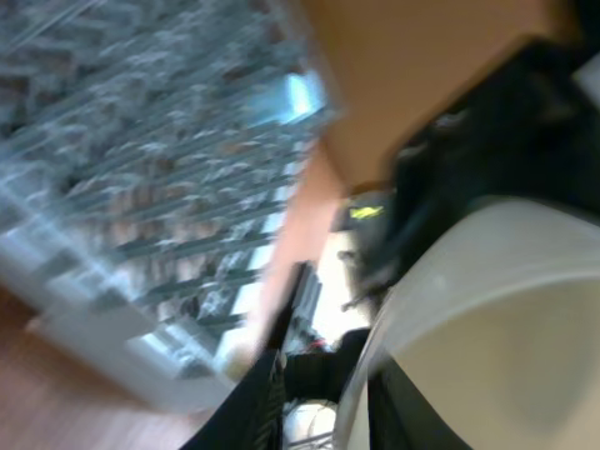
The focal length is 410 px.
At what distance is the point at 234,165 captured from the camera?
50.6 cm

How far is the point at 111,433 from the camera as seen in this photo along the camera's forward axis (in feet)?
1.130

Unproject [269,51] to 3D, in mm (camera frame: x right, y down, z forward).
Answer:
(-46, -267, 630)

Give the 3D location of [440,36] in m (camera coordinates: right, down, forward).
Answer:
(0.234, -0.312, 0.656)

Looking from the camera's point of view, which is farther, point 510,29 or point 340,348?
point 510,29

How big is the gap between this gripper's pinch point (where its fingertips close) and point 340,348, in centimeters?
41.3

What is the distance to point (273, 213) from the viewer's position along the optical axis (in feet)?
1.683

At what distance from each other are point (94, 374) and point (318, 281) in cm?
40.6

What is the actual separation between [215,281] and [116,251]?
120mm

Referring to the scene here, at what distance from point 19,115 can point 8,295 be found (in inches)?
5.34

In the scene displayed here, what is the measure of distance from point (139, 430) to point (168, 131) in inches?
11.36

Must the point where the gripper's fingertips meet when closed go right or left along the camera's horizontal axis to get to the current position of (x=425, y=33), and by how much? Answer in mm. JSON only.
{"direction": "right", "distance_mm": 202}

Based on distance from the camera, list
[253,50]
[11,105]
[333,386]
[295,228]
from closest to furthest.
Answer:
[11,105] → [333,386] → [253,50] → [295,228]

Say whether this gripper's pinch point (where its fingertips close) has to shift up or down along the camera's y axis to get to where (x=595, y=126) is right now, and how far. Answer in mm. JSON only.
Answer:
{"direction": "up", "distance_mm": 67}

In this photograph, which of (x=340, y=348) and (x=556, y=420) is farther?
(x=340, y=348)

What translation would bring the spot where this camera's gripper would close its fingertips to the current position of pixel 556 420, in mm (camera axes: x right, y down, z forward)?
(72, 25, 21)

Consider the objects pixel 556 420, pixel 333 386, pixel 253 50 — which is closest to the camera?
pixel 556 420

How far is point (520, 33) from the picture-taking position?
0.625 m

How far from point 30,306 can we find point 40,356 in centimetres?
3.8

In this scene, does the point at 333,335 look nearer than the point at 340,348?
No

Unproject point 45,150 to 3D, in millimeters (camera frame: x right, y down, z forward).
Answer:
(-200, -59, 333)

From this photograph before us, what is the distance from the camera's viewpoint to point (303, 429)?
1.705 feet

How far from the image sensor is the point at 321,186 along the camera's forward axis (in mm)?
829

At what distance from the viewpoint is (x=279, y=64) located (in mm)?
640

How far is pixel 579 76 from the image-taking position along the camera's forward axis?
0.437ft

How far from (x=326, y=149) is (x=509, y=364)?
2.614 ft

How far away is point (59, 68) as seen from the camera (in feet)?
1.182
